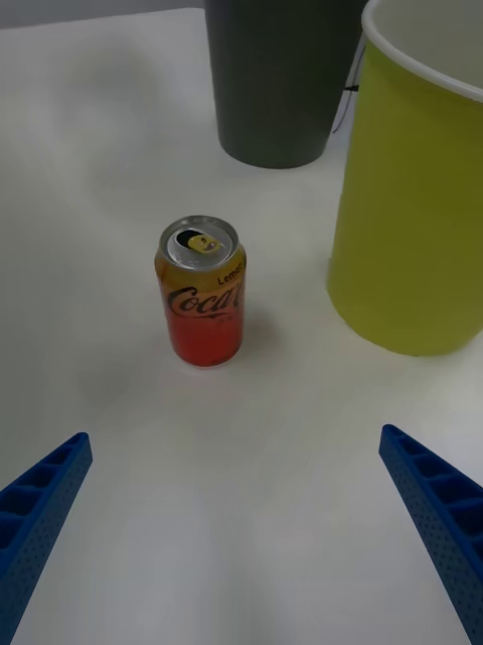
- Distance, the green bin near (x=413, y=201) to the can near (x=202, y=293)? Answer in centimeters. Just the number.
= 14.8
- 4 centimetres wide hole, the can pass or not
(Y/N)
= N
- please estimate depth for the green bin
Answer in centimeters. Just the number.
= 25.1
